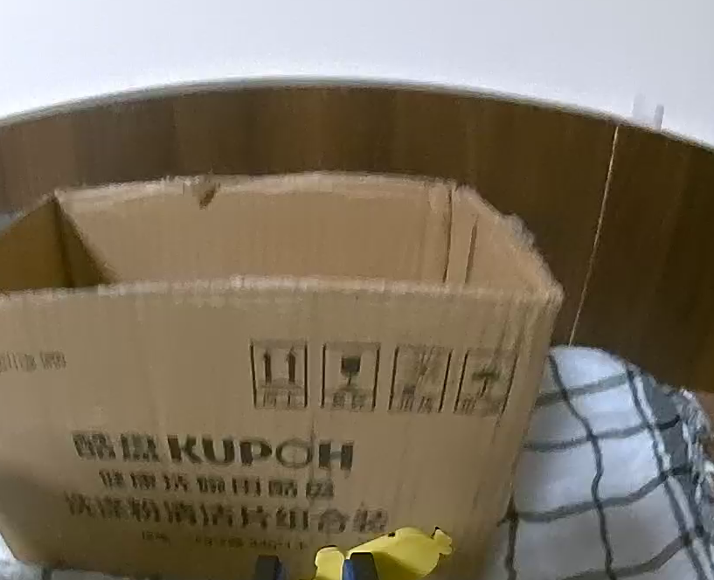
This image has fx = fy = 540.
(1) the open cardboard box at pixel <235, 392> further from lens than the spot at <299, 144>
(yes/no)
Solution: No.
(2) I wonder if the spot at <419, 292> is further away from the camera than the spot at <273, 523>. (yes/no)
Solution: No.
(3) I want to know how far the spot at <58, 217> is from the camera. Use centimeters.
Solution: Close to 27.9 centimetres.
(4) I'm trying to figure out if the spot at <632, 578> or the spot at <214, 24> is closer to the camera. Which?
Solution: The spot at <632, 578> is in front.
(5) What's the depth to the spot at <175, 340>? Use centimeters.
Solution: Close to 15.5 centimetres.
